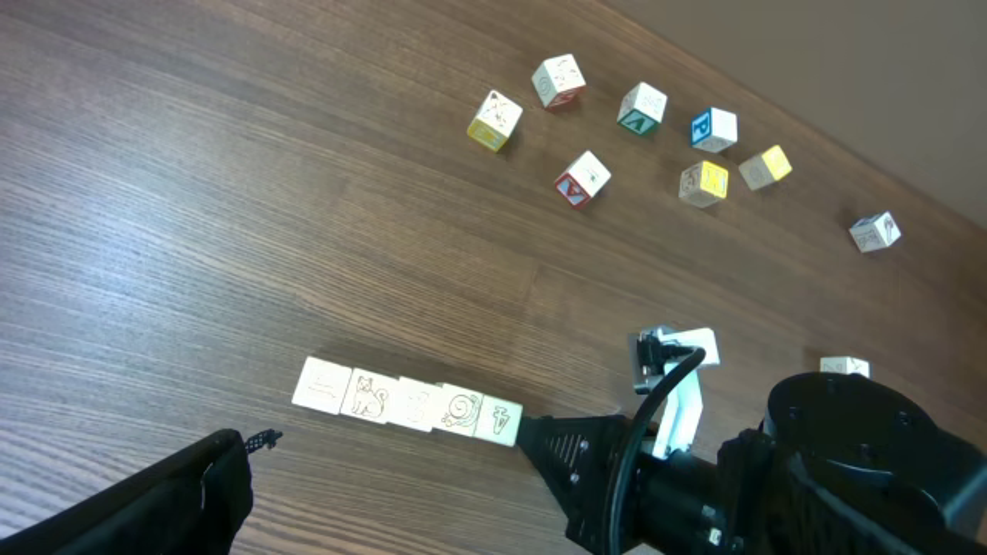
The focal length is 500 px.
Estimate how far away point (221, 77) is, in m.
0.355
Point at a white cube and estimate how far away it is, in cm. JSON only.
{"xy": [875, 232], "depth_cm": 52.7}
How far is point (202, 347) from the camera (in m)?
0.320
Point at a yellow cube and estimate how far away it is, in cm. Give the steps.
Location: (704, 178)
Edges: (681, 177), (727, 192)
Apparent span = sqrt((727 - 681)^2 + (192 - 177)^2) = 48 px
Actual span: about 4.2 cm
Depth = focal length * actual span / apparent span = 500 * 4.2 / 48 = 43.8 cm
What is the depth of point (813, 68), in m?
0.497
